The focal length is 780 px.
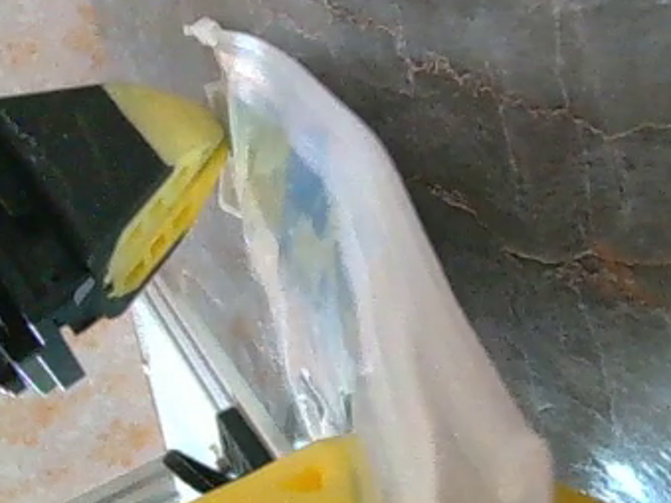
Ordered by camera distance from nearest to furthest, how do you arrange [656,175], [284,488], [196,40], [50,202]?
1. [284,488]
2. [656,175]
3. [50,202]
4. [196,40]

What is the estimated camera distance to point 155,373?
61.9cm

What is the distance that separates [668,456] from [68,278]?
16.2 cm

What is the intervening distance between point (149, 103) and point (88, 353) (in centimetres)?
41.7

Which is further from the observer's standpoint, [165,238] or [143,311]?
[143,311]

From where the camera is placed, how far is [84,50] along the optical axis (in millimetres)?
495

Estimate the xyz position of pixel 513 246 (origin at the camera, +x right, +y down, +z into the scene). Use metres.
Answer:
(0.033, -0.001, 0.140)

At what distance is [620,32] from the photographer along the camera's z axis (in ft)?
0.327

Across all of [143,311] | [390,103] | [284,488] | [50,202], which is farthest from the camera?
[143,311]

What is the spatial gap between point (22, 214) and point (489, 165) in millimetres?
142

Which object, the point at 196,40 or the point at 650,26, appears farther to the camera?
the point at 196,40

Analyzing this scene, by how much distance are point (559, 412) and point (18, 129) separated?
0.164 meters

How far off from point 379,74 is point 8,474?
581 mm

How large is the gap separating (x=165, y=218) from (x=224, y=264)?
8.0 cm

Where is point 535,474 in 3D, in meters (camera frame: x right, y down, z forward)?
(0.020, 0.022, 0.077)

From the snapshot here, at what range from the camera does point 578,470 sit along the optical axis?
0.147 m

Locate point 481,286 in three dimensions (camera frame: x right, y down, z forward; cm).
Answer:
(3.0, 0.7, 15.5)

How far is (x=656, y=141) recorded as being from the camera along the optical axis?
0.101 metres

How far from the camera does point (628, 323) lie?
12.0 centimetres

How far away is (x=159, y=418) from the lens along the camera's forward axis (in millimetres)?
683

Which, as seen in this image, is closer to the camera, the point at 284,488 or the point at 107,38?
the point at 284,488

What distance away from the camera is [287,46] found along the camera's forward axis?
0.197 metres

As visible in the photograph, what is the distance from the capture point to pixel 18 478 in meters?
0.643
